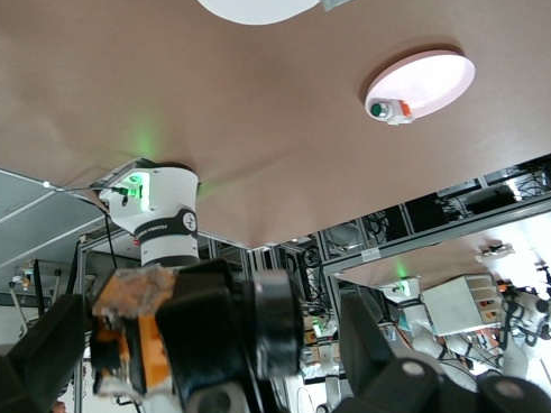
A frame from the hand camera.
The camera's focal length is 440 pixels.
- Left or right: which way must the jaws travel to line up with the switch at [135, 341]?
- Left
- What's the depth of the switch at [135, 341] in this frame?
- Roughly 13.7 centimetres
